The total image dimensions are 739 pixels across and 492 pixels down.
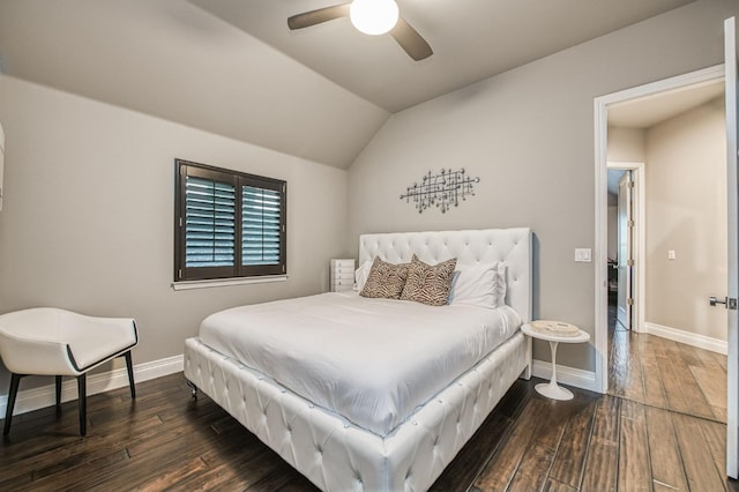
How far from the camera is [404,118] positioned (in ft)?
13.1

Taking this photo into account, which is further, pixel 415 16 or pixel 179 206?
pixel 179 206

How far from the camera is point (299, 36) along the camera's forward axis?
2600mm

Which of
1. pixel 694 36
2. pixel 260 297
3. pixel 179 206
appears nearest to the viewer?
pixel 694 36

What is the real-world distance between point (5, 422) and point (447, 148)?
165 inches

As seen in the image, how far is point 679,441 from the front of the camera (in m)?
1.91

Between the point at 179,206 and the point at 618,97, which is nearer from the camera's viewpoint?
the point at 618,97

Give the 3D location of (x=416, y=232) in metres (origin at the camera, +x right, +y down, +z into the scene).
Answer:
(0.55, -0.16, 3.72)

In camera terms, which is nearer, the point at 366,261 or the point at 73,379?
the point at 73,379

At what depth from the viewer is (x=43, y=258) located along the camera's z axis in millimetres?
2379

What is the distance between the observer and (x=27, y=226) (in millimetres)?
2314

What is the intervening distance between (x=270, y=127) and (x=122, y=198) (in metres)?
1.58

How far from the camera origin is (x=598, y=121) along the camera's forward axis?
2.62 metres

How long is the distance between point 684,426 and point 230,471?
2812 mm

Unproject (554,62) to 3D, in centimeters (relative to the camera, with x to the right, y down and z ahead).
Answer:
(167, -165, 285)

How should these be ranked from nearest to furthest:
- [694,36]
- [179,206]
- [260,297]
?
1. [694,36]
2. [179,206]
3. [260,297]

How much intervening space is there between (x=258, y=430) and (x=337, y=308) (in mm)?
989

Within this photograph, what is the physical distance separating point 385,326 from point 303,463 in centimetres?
81

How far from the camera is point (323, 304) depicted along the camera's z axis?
8.89ft

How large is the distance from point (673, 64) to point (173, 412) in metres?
4.43

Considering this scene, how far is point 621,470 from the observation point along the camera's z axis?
1664 mm

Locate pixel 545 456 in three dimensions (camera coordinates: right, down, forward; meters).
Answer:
(0.99, 1.18, 1.77)

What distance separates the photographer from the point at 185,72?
2.69 m
